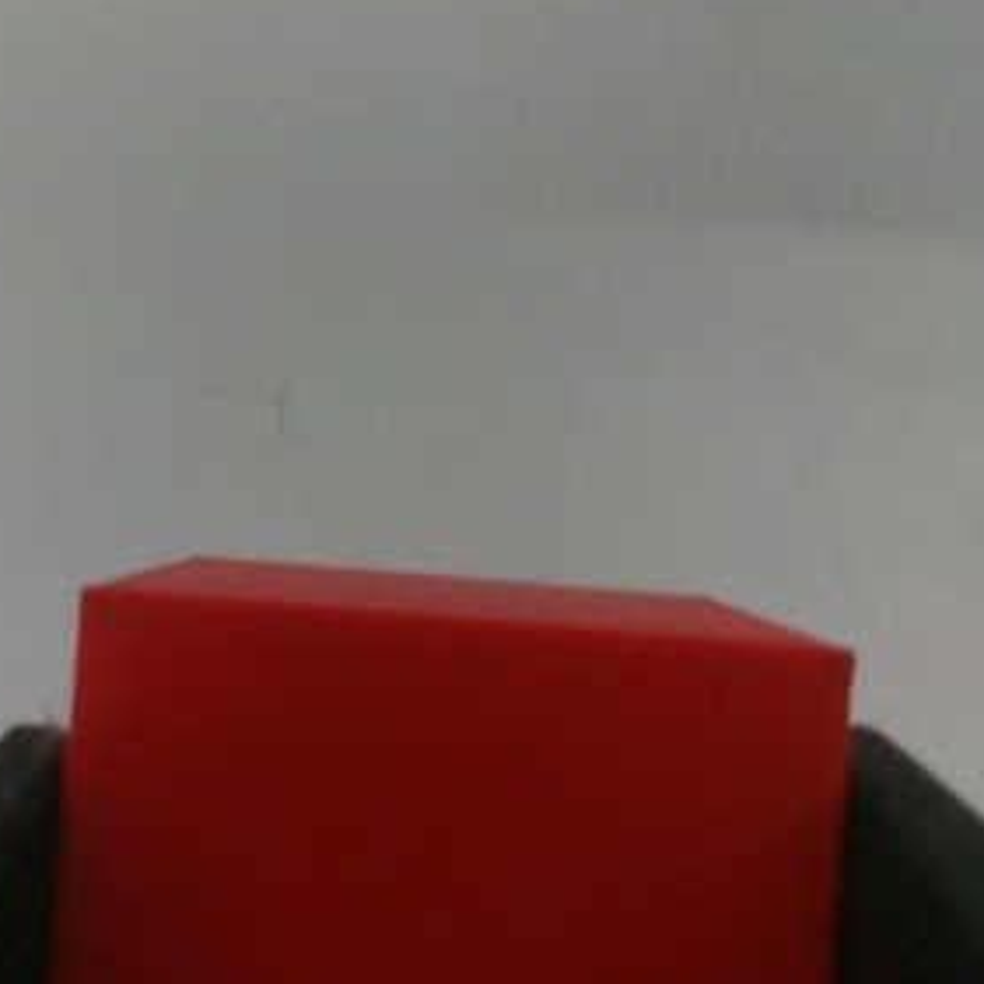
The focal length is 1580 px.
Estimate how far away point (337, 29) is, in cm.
27.5
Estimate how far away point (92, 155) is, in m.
0.269
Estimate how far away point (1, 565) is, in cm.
26.1
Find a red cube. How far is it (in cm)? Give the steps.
Position in the image: (453, 800)
Endpoints: (65, 802), (838, 830)
Span in the image = √((838 - 65)² + (830 - 802)²) = 774 px
Physical span ≈ 5.1 cm
Depth = focal length · physical span / span in the image = 1580 · 5.1 / 774 = 10.4 cm
